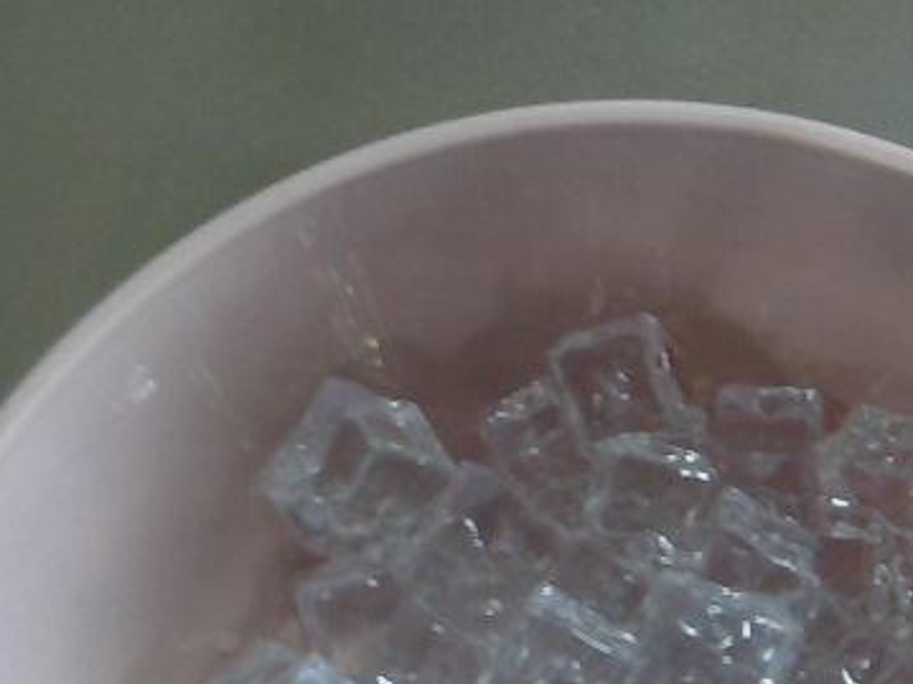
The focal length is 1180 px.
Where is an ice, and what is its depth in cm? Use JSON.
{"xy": [362, 466], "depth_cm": 20.5}
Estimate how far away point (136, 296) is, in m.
0.15
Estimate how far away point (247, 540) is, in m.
0.21
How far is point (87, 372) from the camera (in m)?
0.15
